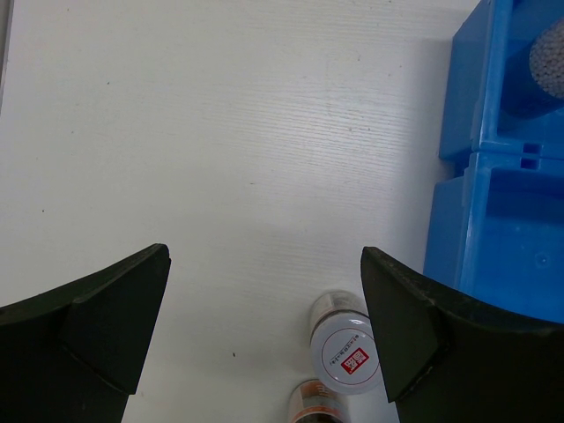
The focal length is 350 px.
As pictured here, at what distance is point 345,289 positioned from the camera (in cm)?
36.1

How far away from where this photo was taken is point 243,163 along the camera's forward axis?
37.0cm

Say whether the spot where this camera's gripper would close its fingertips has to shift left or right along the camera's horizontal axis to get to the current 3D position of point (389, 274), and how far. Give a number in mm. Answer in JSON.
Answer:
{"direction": "right", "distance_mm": 42}

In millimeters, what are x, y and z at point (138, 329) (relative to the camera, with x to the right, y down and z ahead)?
(-48, 40, 120)

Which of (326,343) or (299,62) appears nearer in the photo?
(326,343)

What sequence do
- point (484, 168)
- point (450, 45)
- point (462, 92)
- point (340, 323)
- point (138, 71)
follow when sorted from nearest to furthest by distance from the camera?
point (484, 168)
point (340, 323)
point (462, 92)
point (450, 45)
point (138, 71)

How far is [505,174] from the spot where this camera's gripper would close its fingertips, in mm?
212

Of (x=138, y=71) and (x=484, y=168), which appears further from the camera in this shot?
(x=138, y=71)

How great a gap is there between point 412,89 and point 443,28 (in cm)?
6.8

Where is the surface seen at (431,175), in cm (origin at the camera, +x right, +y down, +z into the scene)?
(15.9, -4.0, 35.1)

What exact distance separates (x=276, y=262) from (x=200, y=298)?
9.2cm

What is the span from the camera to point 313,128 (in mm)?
363

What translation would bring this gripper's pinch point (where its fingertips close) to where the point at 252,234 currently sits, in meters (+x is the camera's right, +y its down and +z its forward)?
(-0.019, 0.005, 0.220)

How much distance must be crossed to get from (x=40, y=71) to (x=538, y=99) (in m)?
0.495

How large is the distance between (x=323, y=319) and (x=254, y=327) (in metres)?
0.113

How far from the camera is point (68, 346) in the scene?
0.081 metres

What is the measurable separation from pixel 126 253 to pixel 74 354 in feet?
1.061

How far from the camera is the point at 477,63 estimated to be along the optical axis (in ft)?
0.853

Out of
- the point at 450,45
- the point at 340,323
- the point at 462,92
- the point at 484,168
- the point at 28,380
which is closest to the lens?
the point at 28,380

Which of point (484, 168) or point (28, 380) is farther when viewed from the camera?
point (484, 168)

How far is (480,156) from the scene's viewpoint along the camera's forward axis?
0.787 feet

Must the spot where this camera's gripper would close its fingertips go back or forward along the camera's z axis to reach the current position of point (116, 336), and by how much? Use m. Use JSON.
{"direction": "back", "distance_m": 0.045}

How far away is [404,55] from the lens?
1.157ft

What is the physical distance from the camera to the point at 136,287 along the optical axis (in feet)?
0.386

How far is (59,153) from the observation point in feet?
1.282

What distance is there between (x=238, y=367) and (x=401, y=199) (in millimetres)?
249

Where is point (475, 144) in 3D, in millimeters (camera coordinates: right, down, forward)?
(142, -50, 243)
